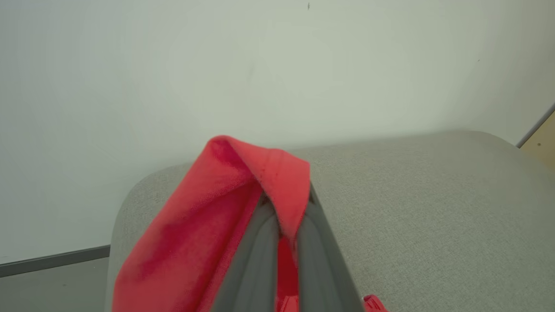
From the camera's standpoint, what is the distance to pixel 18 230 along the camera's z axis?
1.578 feet

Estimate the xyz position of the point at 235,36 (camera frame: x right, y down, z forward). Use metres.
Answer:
(-0.056, -0.159, 0.315)

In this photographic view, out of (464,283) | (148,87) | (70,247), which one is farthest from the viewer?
(70,247)

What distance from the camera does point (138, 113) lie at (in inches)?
14.29

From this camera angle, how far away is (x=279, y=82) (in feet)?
1.250

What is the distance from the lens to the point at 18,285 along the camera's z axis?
43.8 cm

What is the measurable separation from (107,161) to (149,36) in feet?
0.809

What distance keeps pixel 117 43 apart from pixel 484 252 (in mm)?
549

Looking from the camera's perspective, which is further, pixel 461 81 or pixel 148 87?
pixel 461 81

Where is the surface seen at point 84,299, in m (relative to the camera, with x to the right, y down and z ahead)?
(-0.386, 0.288, 0.450)

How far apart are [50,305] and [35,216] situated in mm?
181

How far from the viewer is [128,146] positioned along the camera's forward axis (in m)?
0.402

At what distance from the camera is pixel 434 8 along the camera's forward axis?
1.158ft

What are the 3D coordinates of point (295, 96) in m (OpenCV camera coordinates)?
(0.032, -0.101, 0.407)

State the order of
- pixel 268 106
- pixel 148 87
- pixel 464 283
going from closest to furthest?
pixel 464 283 < pixel 148 87 < pixel 268 106

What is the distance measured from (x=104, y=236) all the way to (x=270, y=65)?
0.559 metres

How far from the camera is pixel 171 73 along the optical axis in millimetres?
332

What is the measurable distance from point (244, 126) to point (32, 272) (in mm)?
541

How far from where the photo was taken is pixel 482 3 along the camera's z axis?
0.374 meters

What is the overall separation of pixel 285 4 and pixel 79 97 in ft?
1.008

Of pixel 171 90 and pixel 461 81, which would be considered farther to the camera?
pixel 461 81

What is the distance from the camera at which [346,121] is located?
0.474 meters

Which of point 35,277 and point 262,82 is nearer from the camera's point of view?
point 262,82
